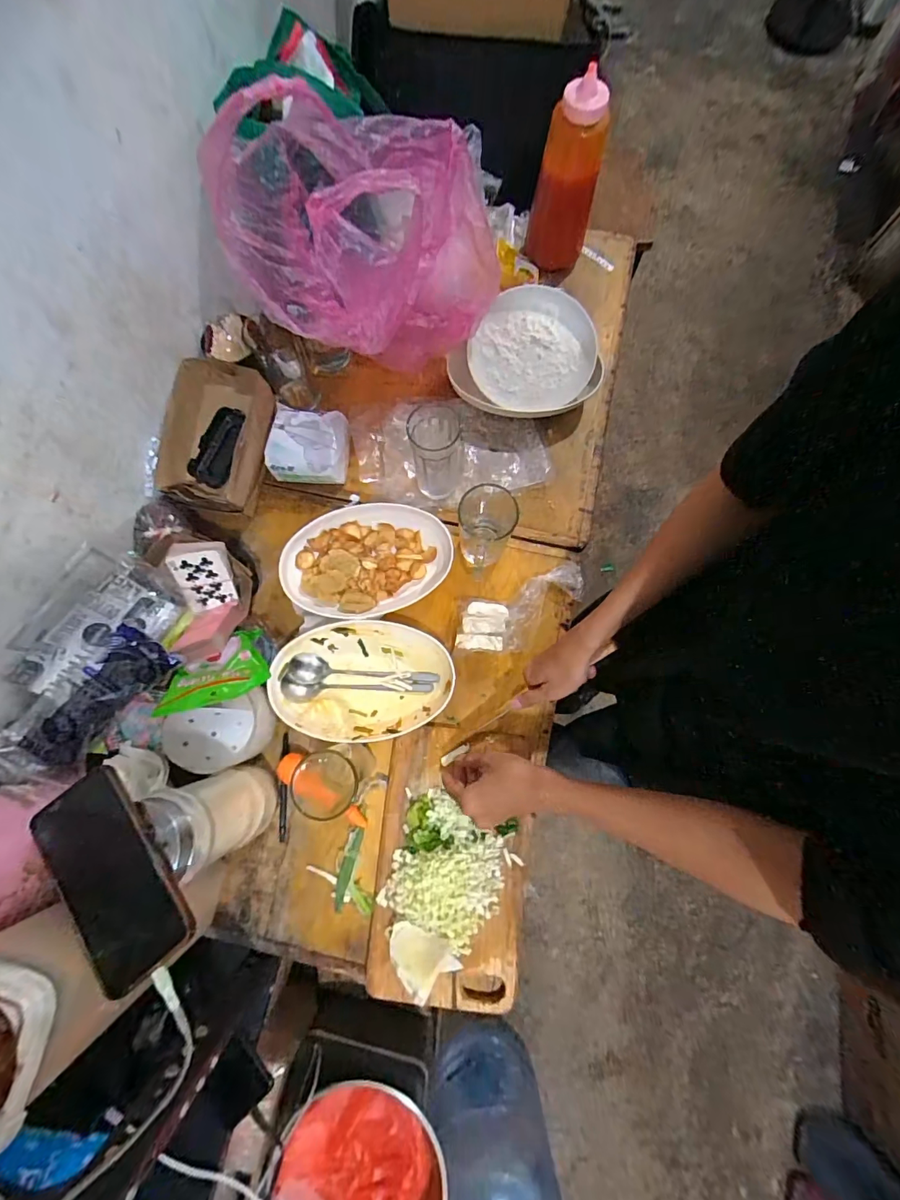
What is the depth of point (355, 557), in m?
0.625
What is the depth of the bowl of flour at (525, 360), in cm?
69.5
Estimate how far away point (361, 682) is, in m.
0.592
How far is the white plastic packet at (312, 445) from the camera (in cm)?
67.2
